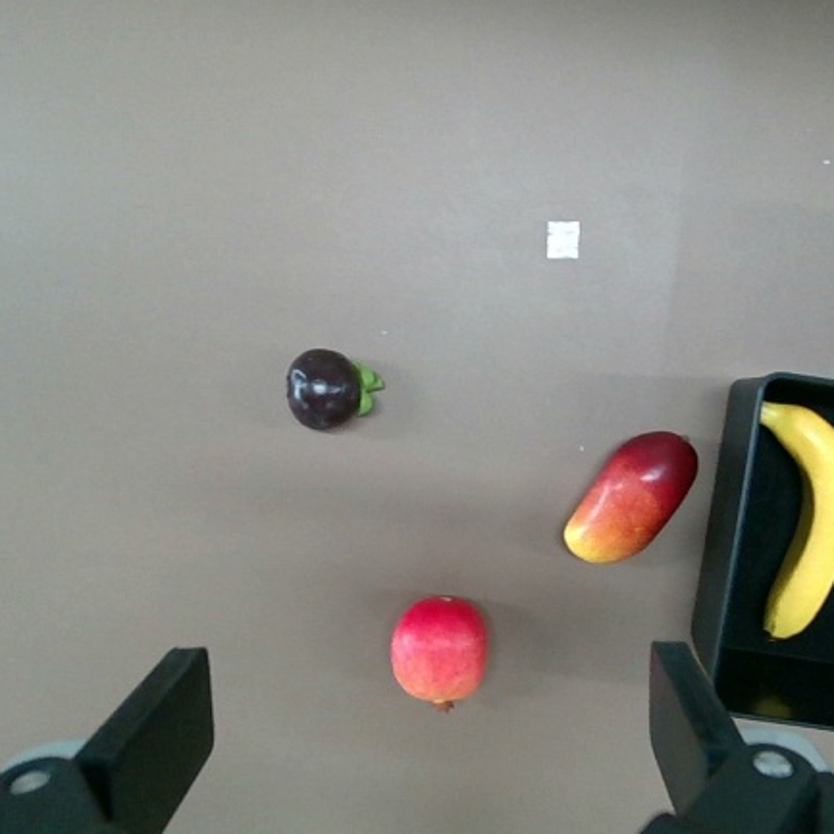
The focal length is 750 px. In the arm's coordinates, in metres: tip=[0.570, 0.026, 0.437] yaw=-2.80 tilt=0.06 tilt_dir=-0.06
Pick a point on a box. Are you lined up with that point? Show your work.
Box: pixel (730, 509)
Where the gripper would land: (499, 421)
Error right in the picture ≈ 0.167 m
Error up in the picture ≈ -0.058 m
Picture right, in the arm's axes = (cos(yaw), sin(yaw)) = (cos(-2.80), sin(-2.80)) = (-0.942, -0.335)
Picture up, in the arm's axes = (-sin(yaw), cos(yaw)) = (0.335, -0.942)
Move = error right × picture right + error up × picture up = 0.167 × (-0.942, -0.335) + (-0.058) × (0.335, -0.942) = (-0.177, -0.001) m
Target = tip + move = (0.570, 0.026) + (-0.177, -0.001) = (0.393, 0.025) m
Length of the move = √((-0.177)² + (-0.001)²) = 0.177 m
Lined up (within 0.02 m)? 0.177 ≥ 0.02, so no
